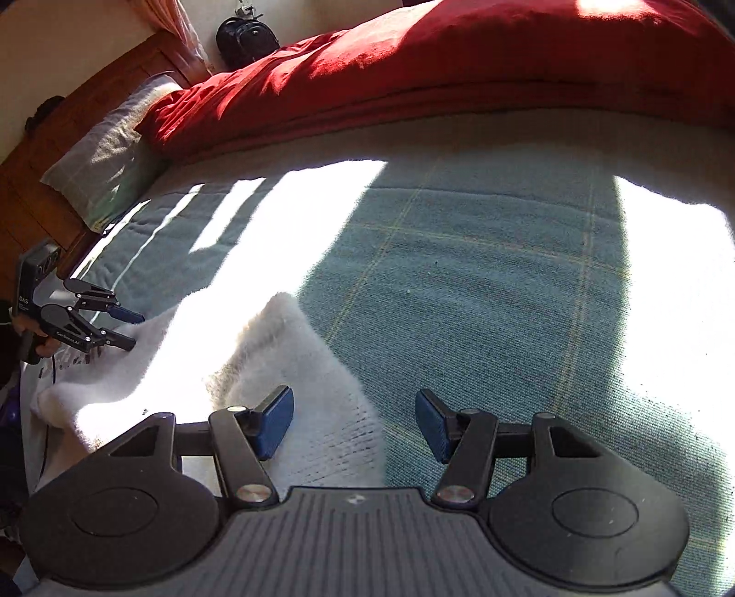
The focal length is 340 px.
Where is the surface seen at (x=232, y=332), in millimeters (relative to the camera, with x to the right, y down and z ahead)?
(-98, 13, 261)

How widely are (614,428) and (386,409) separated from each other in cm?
12.8

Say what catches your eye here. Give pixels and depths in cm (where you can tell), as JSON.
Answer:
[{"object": "bed", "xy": [483, 285], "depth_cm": 21.1}, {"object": "dark bag", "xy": [245, 39], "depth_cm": 122.4}, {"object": "white garment", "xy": [294, 368]}, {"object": "wooden headboard", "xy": [55, 138]}, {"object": "pale pillow", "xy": [110, 160], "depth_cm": 88.5}, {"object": "red duvet", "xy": [436, 69], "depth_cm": 34.4}]

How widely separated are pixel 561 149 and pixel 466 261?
0.173m

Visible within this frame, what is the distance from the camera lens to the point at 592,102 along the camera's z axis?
0.862 feet

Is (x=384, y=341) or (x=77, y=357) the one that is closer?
(x=384, y=341)

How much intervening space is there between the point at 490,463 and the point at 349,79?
0.519 metres

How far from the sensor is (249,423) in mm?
96

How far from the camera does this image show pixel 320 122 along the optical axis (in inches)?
19.60

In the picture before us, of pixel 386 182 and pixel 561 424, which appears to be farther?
pixel 386 182

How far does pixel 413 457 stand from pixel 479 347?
0.072 m

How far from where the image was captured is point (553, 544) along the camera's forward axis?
0.126 feet

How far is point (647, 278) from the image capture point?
0.519ft

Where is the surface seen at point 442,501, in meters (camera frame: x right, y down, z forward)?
(0.016, 0.034, 0.055)

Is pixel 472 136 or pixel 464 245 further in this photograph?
pixel 472 136

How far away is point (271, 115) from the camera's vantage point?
21.63 inches

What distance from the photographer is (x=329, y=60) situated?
44.1cm

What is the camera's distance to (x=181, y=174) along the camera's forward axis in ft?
2.726
